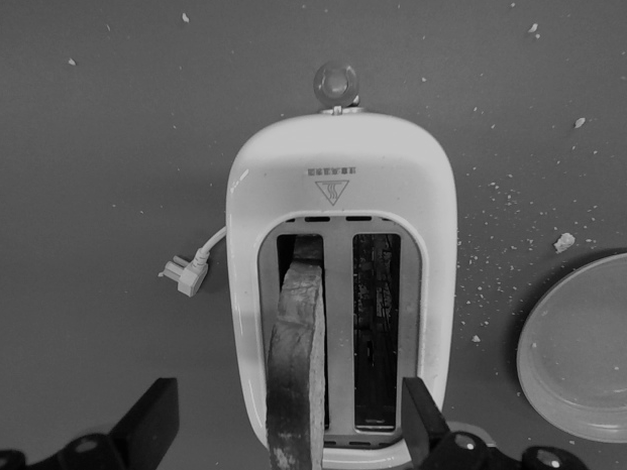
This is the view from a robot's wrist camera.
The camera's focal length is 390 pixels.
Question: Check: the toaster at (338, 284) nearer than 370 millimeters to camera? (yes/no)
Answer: yes

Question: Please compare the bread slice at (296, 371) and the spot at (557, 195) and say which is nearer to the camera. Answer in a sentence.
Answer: Of the bread slice at (296, 371) and the spot at (557, 195), the one in front from the camera's view is the bread slice at (296, 371).

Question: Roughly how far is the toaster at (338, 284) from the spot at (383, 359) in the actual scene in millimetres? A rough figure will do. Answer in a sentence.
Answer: Taking depth into account, the toaster at (338, 284) and the spot at (383, 359) are 58 millimeters apart.

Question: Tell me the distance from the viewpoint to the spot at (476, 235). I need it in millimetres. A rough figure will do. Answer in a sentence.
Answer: The camera's distance to the spot at (476, 235) comes out to 360 millimeters.

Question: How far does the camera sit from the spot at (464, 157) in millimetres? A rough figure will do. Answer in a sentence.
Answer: The spot at (464, 157) lies at roughly 343 millimeters from the camera.

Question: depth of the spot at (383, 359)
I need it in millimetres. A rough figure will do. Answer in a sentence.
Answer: The depth of the spot at (383, 359) is 235 millimeters.

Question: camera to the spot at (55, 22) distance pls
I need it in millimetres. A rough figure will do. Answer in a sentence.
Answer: The distance between the lens and the spot at (55, 22) is 345 millimeters.

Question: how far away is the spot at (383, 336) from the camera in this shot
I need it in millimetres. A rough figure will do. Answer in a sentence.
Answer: The spot at (383, 336) lies at roughly 232 millimeters from the camera.

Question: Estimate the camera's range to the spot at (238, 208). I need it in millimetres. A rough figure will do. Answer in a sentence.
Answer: From where the picture was taken, the spot at (238, 208) is about 207 millimeters away.

